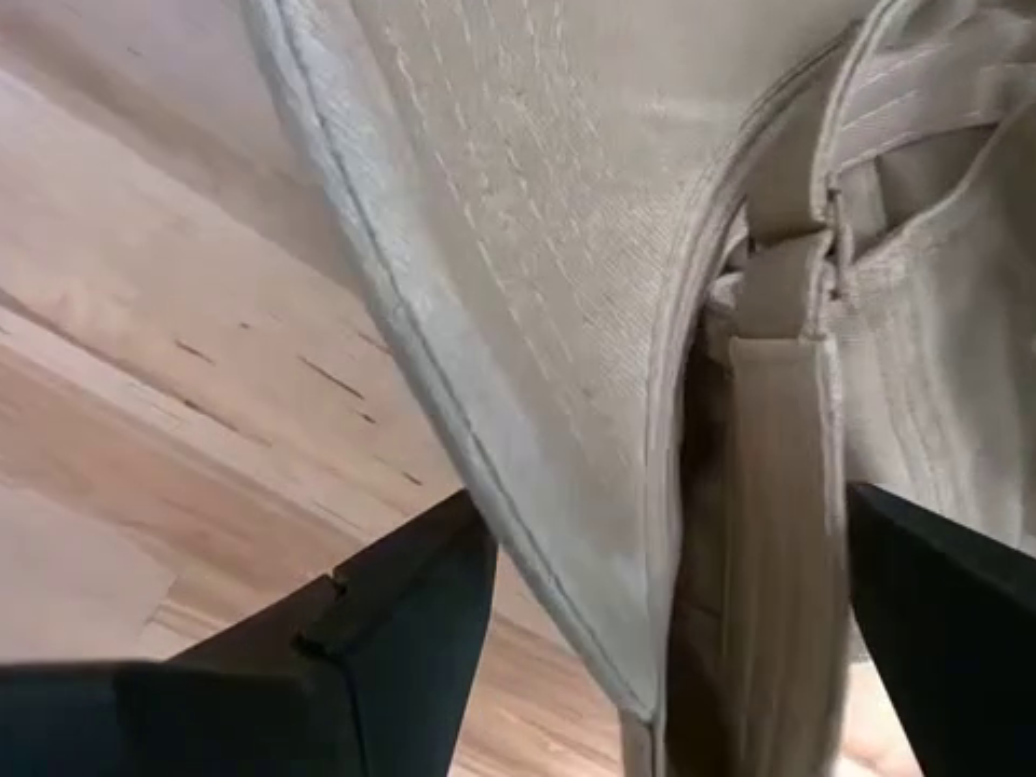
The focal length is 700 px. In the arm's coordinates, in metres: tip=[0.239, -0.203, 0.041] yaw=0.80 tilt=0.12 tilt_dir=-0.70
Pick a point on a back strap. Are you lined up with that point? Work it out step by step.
Back strap: pixel (786, 432)
Spot straight below the gripper: (674, 508)
Gap right in the image ≈ 0.016 m
Gap up in the image ≈ 0.015 m
Image right, in the arm's axes = (cos(yaw), sin(yaw)) = (cos(0.80), sin(0.80)) = (0.697, 0.717)
Image up, in the arm's axes = (-sin(yaw), cos(yaw)) = (-0.717, 0.697)
Move = gap right * image right + gap up * image up = 0.016 * (0.697, 0.717) + 0.015 * (-0.717, 0.697) = (0.000, 0.022) m
New position = tip + move = (0.239, -0.203) + (0.000, 0.022) = (0.239, -0.181) m
Length of the move = sqrt(0.000^2 + 0.022^2) = 0.022 m
Lined up (within 0.02 m)? 0.022 >= 0.02, so no
